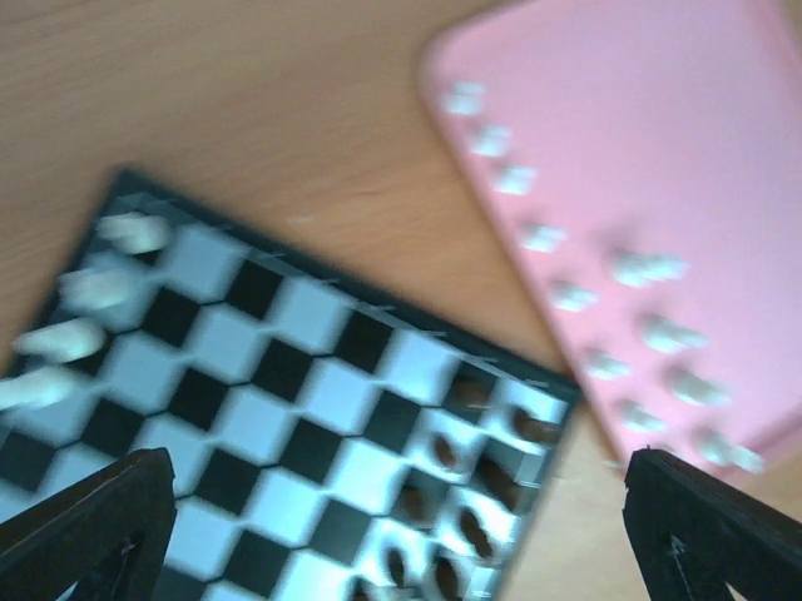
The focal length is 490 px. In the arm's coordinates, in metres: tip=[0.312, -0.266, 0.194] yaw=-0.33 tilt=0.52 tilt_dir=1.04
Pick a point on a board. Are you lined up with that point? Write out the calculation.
Board: at (343, 432)
Where the gripper would land: (364, 389)
Gap right in the picture ≈ -0.011 m
Gap up in the picture ≈ -0.022 m
Picture right, in the arm's axes = (cos(yaw), sin(yaw)) = (cos(-0.33), sin(-0.33)) = (0.946, -0.324)
Picture up, in the arm's axes = (-sin(yaw), cos(yaw)) = (0.324, 0.946)
Move = gap right × picture right + gap up × picture up = -0.011 × (0.946, -0.324) + (-0.022) × (0.324, 0.946) = (-0.018, -0.017) m
Target = tip + move = (0.312, -0.266) + (-0.018, -0.017) = (0.294, -0.283) m
Length of the move = √((-0.018)² + (-0.017)²) = 0.025 m
Lined up (within 0.02 m)? 0.025 ≥ 0.02, so no
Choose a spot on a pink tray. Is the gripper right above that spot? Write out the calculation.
Pink tray: at (653, 112)
Where the gripper would land: (364, 389)
Gap right in the picture ≈ 0.176 m
Gap up in the picture ≈ 0.167 m
Picture right, in the arm's axes = (cos(yaw), sin(yaw)) = (cos(-0.33), sin(-0.33)) = (0.946, -0.324)
Picture up, in the arm's axes = (-sin(yaw), cos(yaw)) = (0.324, 0.946)
Move = gap right × picture right + gap up × picture up = 0.176 × (0.946, -0.324) + 0.167 × (0.324, 0.946) = (0.221, 0.101) m
Target = tip + move = (0.312, -0.266) + (0.221, 0.101) = (0.533, -0.165) m
Length of the move = √(0.221² + 0.101²) = 0.243 m
Lined up (within 0.02 m)? 0.243 ≥ 0.02, so no
